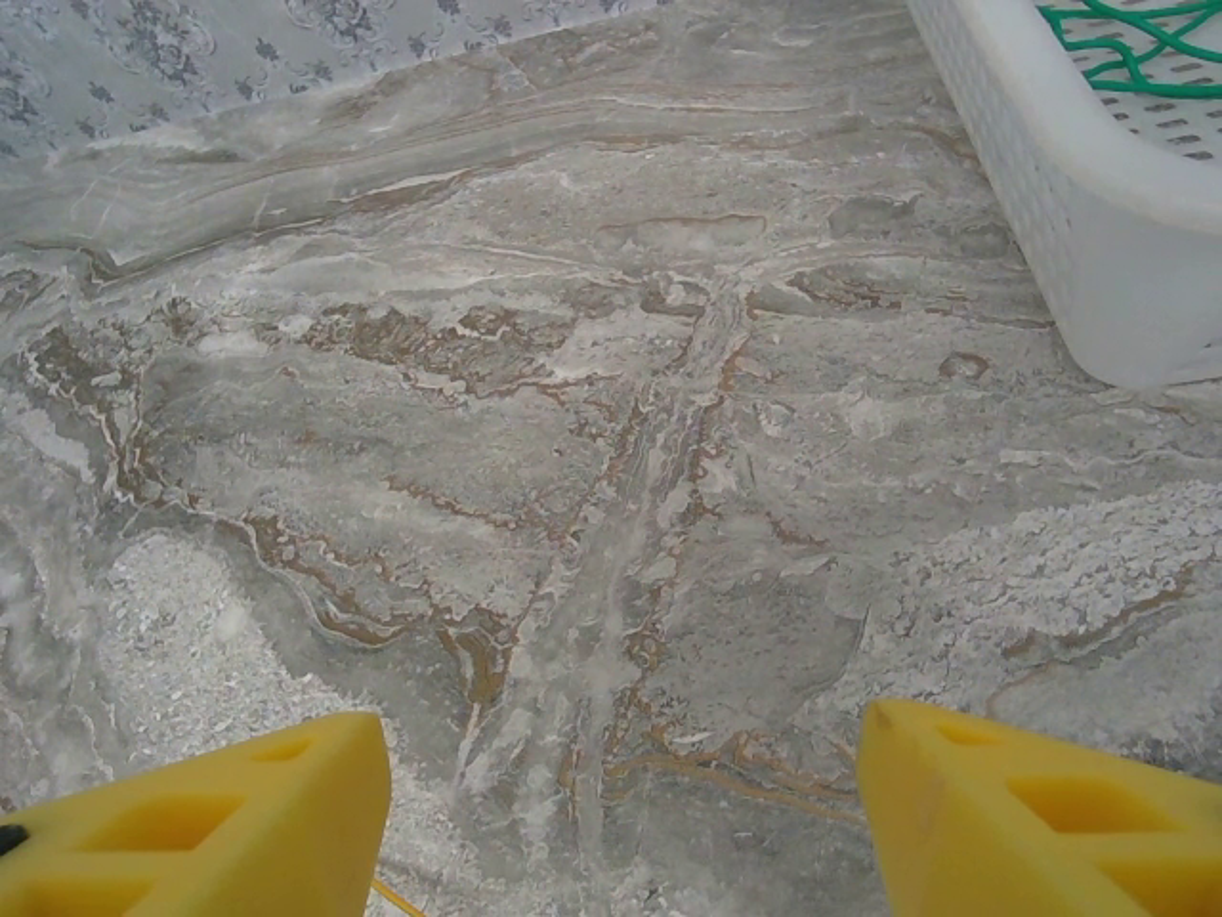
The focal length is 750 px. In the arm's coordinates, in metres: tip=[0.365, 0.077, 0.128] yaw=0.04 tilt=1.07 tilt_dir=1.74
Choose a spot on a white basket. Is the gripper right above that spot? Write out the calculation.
White basket: pixel (1104, 180)
Going straight down, the gripper lands at: (725, 854)
Offset right in the image: about 0.091 m
Offset up in the image: about 0.092 m
Image right, in the arm's axes = (cos(yaw), sin(yaw)) = (cos(0.04), sin(0.04)) = (0.999, 0.040)
Image up, in the arm's axes = (-sin(yaw), cos(yaw)) = (-0.040, 0.999)
Move = offset right * image right + offset up * image up = 0.091 * (0.999, 0.040) + 0.092 * (-0.040, 0.999) = (0.087, 0.096) m
Target = tip + move = (0.365, 0.077) + (0.087, 0.096) = (0.452, 0.173) m
Length of the move = sqrt(0.087^2 + 0.096^2) = 0.130 m
Lined up (within 0.02 m)? 0.130 >= 0.02, so no
